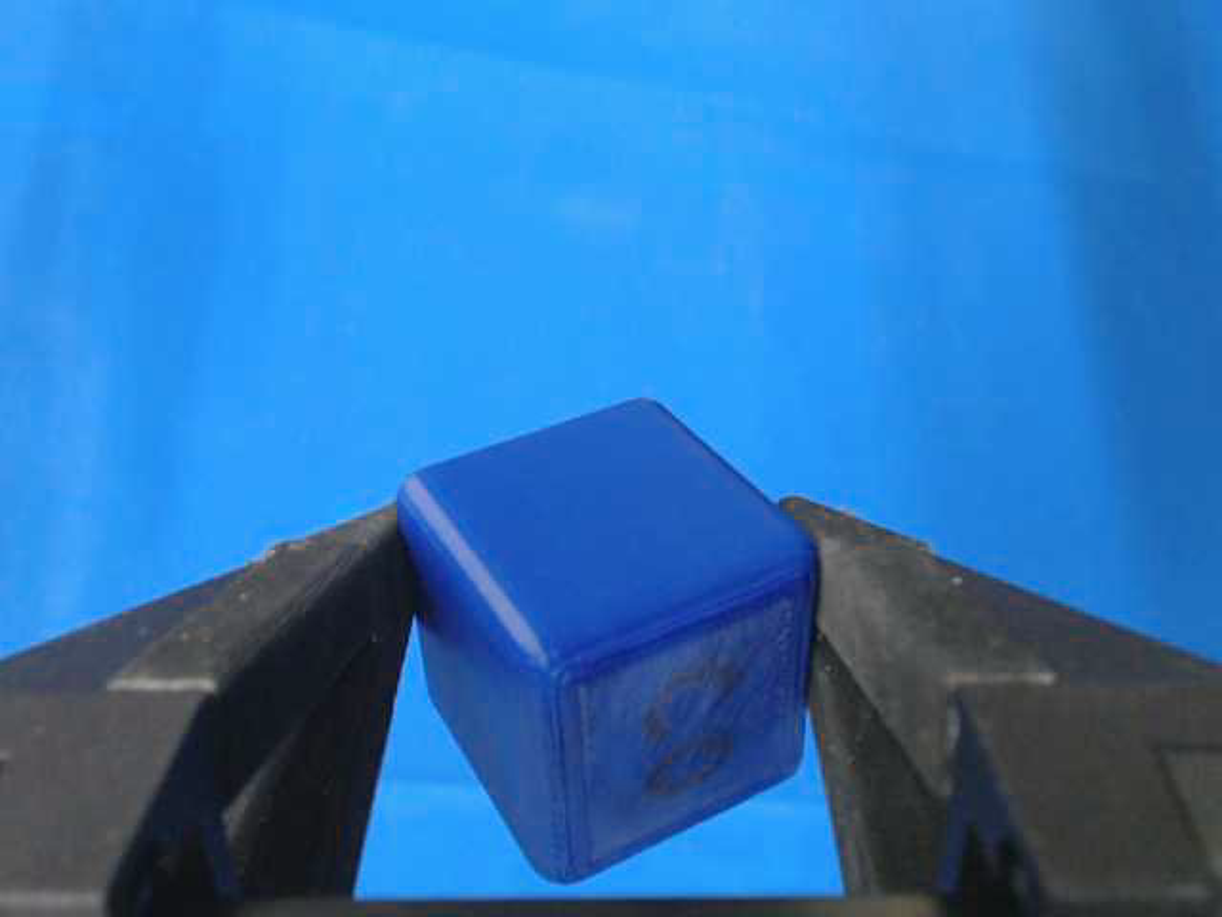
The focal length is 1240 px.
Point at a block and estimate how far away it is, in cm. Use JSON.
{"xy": [611, 660], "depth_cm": 11.1}
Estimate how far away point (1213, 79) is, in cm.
55.2
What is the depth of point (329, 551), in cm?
12.6
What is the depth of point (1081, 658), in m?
0.093
